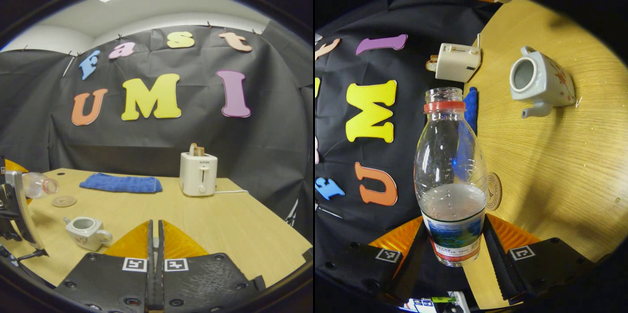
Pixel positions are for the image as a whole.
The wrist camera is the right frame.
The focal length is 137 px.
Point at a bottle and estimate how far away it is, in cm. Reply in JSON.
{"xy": [451, 182], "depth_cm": 8.8}
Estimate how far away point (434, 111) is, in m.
0.089
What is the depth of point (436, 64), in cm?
48.9
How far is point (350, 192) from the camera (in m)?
0.694
